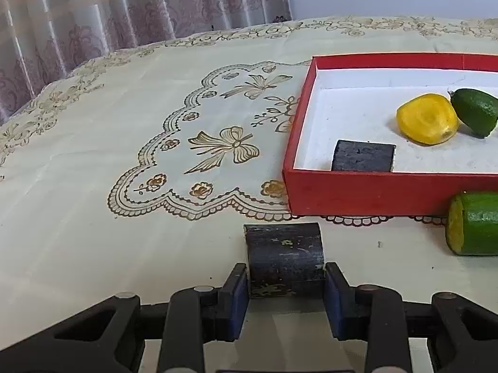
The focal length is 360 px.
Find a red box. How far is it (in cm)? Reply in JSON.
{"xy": [316, 190], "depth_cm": 19.8}
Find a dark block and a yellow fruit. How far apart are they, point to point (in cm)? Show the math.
Dark block: at (350, 154), depth ~ 19.5 cm
Yellow fruit: at (427, 119), depth ~ 24.0 cm
Gap across the image ~ 7.3 cm
Depth gap = 24.0 - 19.5 = 4.5 cm
Straight-line distance = sqrt(gap across the image**2 + depth gap**2) = sqrt(7.3**2 + 4.5**2) = 8.6 cm
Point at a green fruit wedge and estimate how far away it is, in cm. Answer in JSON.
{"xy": [478, 109], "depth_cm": 23.1}
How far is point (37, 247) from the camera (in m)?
0.22
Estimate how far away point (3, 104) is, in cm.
62.0
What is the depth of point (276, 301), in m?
0.17
